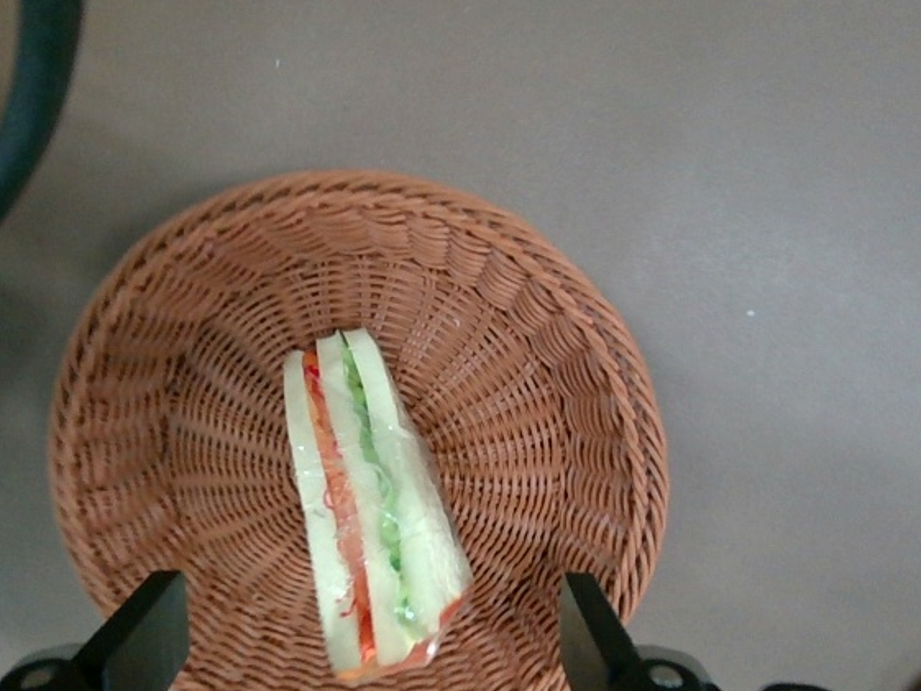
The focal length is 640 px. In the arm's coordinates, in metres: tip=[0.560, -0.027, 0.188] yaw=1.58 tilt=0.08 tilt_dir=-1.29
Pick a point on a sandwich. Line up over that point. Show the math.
Sandwich: at (365, 491)
Spot straight below the gripper: (420, 439)
Offset right in the image ≈ -0.022 m
Offset up in the image ≈ -0.016 m
Image right, in the arm's axes = (cos(yaw), sin(yaw)) = (cos(1.58), sin(1.58)) = (-0.009, 1.000)
Image up, in the arm's axes = (-sin(yaw), cos(yaw)) = (-1.000, -0.009)
Move = offset right × image right + offset up × image up = -0.022 × (-0.009, 1.000) + (-0.016) × (-1.000, -0.009) = (0.016, -0.022) m
Goal = tip + move = (0.560, -0.027) + (0.016, -0.022) = (0.576, -0.049) m
Length of the move = √(0.016² + (-0.022)²) = 0.027 m
Lined up to begin with (within 0.02 m)? 0.027 ≥ 0.02, so no
